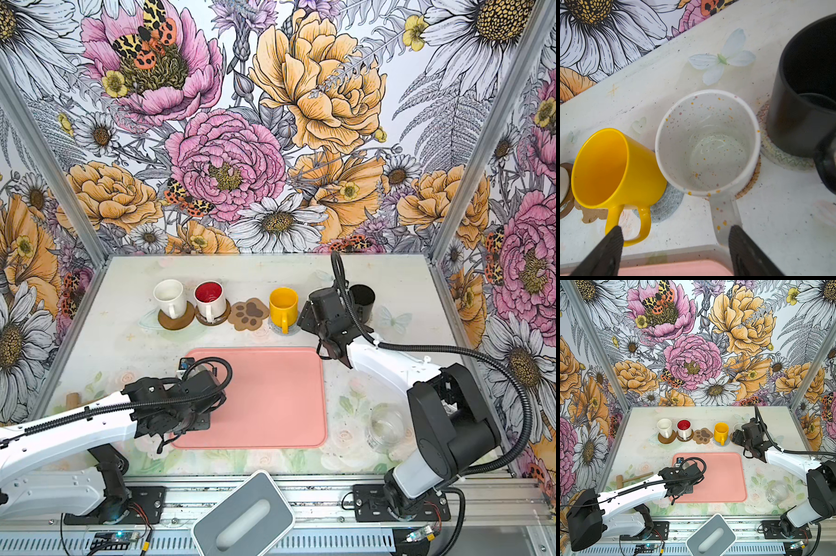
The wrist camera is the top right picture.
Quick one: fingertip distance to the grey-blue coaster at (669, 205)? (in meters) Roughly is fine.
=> 0.13 meters away.
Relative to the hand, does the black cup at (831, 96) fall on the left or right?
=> Right, judging by the image.
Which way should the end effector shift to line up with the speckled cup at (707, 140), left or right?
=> My answer: right.
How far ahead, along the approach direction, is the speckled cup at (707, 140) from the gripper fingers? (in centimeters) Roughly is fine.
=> The speckled cup at (707, 140) is 14 centimeters ahead.
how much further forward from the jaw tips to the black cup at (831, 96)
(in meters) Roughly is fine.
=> 0.11 meters in the pointing direction.
